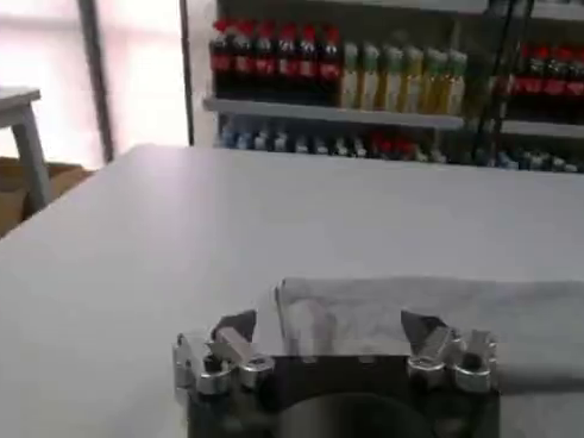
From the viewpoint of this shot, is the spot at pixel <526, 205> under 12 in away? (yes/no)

no

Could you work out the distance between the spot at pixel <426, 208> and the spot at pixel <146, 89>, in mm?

The 3D distance between the spot at pixel <426, 208> and the spot at pixel <146, 89> comes to 1812 mm.

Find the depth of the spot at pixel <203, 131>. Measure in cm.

In camera coordinates, the spot at pixel <203, 131> has a depth of 151.3 cm.

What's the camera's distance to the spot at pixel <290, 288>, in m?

Looking through the camera, the spot at pixel <290, 288> is about 0.320 m away.

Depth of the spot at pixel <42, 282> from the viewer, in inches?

The spot at pixel <42, 282> sits 12.3 in from the camera.

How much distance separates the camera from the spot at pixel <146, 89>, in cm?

The spot at pixel <146, 89> lies at roughly 194.0 cm from the camera.

